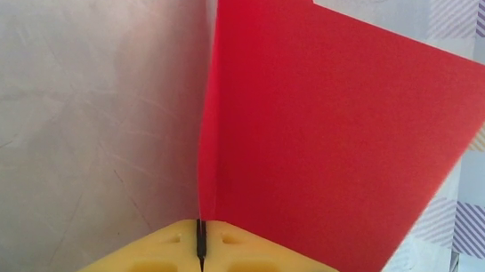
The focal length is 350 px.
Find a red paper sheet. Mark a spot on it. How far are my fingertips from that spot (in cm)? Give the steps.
Where the fingertips would meet: pixel (202, 240), depth ≈ 9.3 cm
Red paper sheet: pixel (340, 120), depth ≈ 9.8 cm
Ahead = object depth − fingertip depth = 9.8 − 9.3 = 0.5 cm
Right of the fingertips ≈ 3.9 cm
Down from the fingertips ≈ -3.2 cm
Distance = √(ahead² + right² + down²) = √(0.5² + 3.9² + (-3.2)²) = 5.1 cm
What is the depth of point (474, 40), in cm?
47.2
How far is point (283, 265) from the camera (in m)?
0.067
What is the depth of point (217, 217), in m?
0.123
